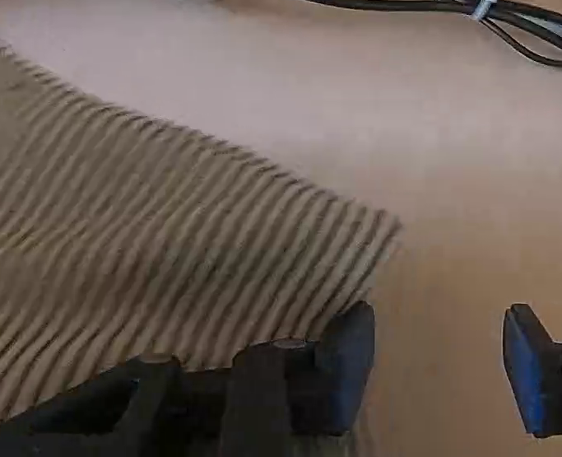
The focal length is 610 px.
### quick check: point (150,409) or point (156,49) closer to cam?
Point (150,409).

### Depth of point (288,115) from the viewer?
About 268 mm.

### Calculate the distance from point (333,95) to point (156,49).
About 96 mm.

